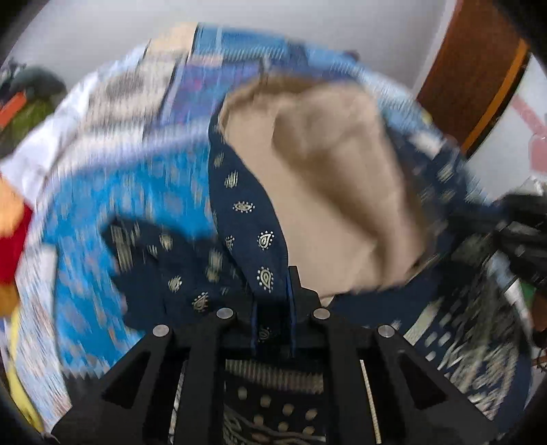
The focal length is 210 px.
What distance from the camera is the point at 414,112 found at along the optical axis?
32.3 centimetres

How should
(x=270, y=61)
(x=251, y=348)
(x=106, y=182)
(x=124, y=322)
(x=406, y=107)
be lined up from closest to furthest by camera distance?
(x=251, y=348), (x=124, y=322), (x=106, y=182), (x=406, y=107), (x=270, y=61)

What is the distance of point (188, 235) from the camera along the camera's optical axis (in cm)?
20.7

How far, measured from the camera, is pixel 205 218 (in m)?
0.219

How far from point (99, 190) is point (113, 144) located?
8.5 centimetres

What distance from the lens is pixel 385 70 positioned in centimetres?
130.9

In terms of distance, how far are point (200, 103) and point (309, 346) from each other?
1.164ft

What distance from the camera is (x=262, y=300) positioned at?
0.094 m

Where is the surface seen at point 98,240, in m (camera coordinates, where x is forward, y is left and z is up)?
(0.185, 0.209, -0.024)

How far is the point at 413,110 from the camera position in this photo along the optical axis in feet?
1.071

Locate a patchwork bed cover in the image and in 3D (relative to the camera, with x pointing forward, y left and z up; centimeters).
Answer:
(137, 178), at (22.4, 17.5, 5.4)

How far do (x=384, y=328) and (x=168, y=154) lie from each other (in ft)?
0.889

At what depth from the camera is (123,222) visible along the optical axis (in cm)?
19.9

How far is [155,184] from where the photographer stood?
0.225 m

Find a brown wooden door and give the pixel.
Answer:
(479, 68)

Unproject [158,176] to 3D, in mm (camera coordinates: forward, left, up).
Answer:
(226, 142, 54)

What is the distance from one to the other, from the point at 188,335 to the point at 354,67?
1.997ft

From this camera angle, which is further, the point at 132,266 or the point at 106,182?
the point at 106,182

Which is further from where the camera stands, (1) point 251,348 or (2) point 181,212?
(2) point 181,212
